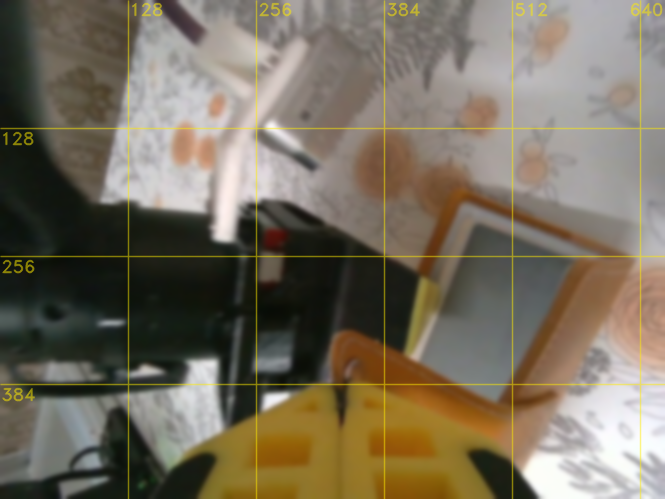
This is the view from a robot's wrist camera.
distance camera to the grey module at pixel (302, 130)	12.8 cm
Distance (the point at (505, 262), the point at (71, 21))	51.4 cm
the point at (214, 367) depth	32.7 cm
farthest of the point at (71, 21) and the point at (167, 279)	the point at (71, 21)
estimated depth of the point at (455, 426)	6.9 cm
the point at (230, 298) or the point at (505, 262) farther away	the point at (505, 262)
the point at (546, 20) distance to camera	17.9 cm
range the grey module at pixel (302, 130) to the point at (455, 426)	9.5 cm
